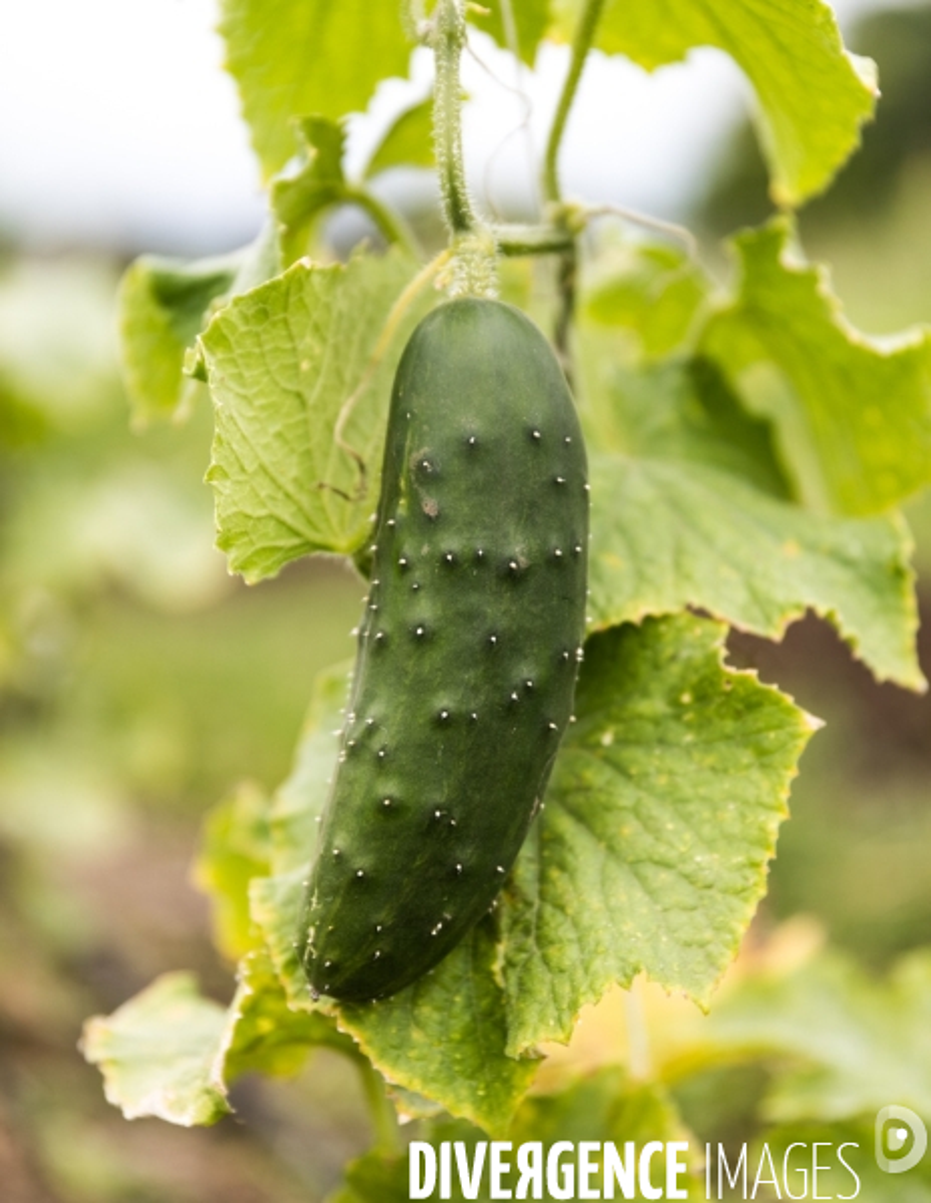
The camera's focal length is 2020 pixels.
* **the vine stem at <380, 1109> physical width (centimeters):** 0.6
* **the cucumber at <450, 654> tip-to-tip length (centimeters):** 13.5
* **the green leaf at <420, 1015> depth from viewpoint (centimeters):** 42.1
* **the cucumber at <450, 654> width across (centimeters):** 4.3
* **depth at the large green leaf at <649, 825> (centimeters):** 42.6
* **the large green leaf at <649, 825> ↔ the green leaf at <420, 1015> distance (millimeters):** 62
